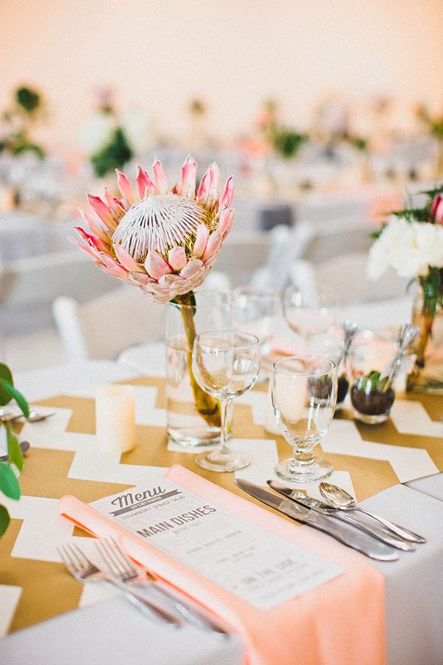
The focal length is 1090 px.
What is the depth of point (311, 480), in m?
1.26
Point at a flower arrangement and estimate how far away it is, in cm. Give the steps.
Pixel: (162, 239)
Edge pixels: (142, 168), (208, 421)
Size in pixels = sqrt((208 - 142)^2 + (421 - 168)^2) = 261 px
True size: about 29.5 cm
Distance from the camera = focal length * true size / size in pixels = 1090 * 29.5 / 261 = 123.2 cm
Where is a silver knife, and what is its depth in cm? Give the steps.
Pixel: (321, 522)
Edge pixels: (234, 481), (396, 558)
Size in pixels = sqrt((396 - 234)^2 + (558 - 481)^2) = 179 px
True size: about 18.6 cm
Distance from the camera = focal length * true size / size in pixels = 1090 * 18.6 / 179 = 113.3 cm
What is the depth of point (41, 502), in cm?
120.4
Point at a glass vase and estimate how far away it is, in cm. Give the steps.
Pixel: (179, 374)
Edge pixels: (190, 446), (196, 292)
Size in pixels = sqrt((196 - 190)^2 + (446 - 292)^2) = 154 px
True size: about 19.3 cm
Distance from the camera = focal length * true size / size in pixels = 1090 * 19.3 / 154 = 136.6 cm
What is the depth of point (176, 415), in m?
1.37
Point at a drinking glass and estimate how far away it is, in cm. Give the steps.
Pixel: (224, 383)
Edge pixels: (221, 471), (227, 330)
Size in pixels = sqrt((227 - 221)^2 + (471 - 330)^2) = 141 px
True size: about 16.7 cm
Distance from the camera = focal length * true size / size in pixels = 1090 * 16.7 / 141 = 129.1 cm
